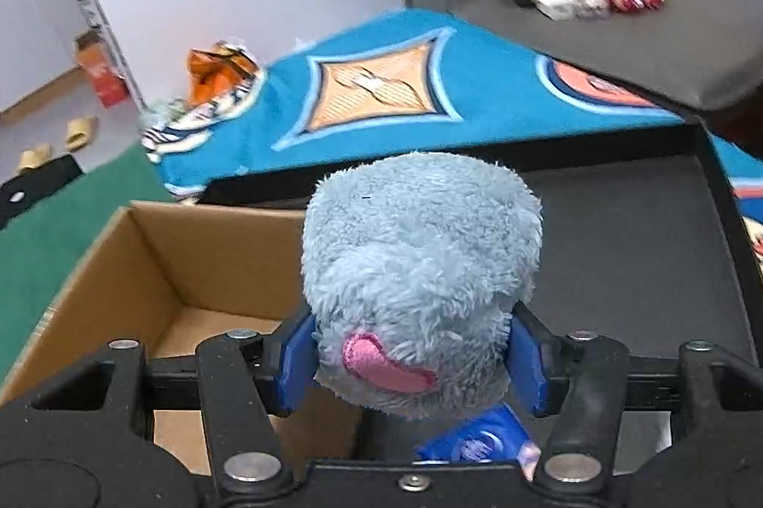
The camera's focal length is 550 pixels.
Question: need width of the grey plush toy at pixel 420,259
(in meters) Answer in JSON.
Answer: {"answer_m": 0.051}

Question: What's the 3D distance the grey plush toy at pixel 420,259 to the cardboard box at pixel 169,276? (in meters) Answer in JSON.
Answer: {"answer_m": 0.273}

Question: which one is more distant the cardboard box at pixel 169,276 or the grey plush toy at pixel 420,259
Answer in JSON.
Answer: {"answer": "cardboard box"}

